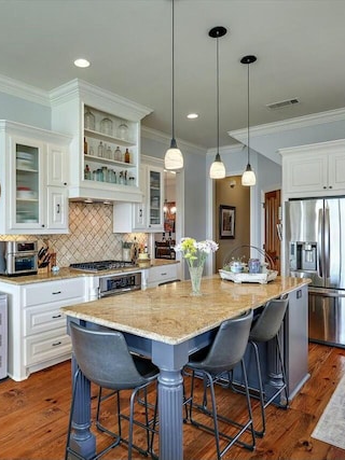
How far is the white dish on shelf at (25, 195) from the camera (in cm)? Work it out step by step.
Edge pixels: (16, 194), (37, 195)
Real size ≈ 21.7 cm
Size in pixels = sqrt((37 - 16)^2 + (195 - 194)^2) = 21 px
Focal length ≈ 360 px
Depth = focal length * real size / size in pixels = 360 * 21.7 / 21 = 372.0 cm
